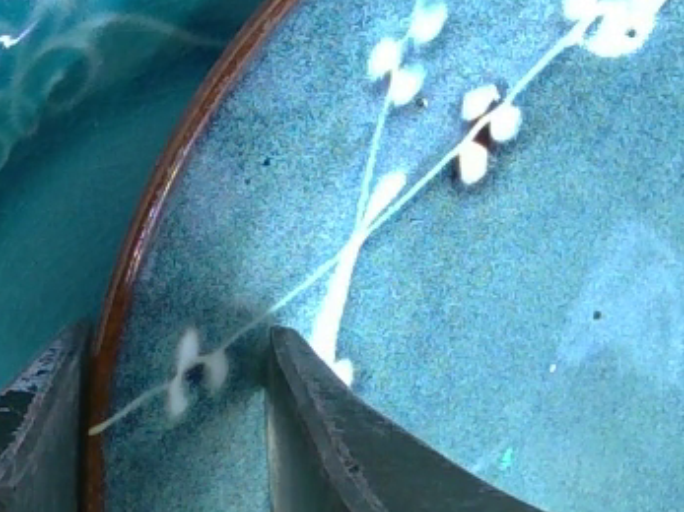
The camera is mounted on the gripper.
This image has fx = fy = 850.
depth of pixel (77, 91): 13.8 cm
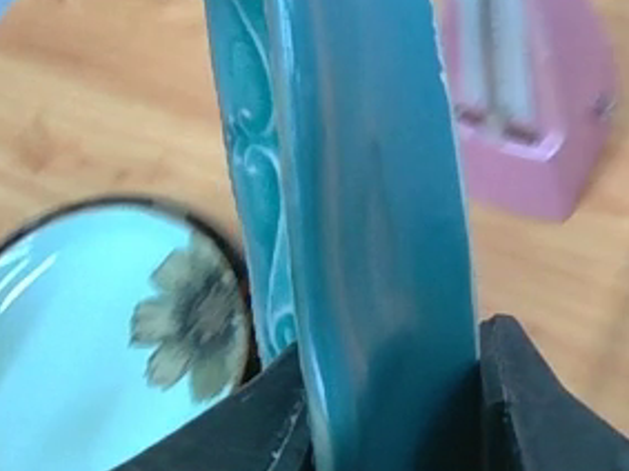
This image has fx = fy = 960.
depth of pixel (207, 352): 57.1 cm
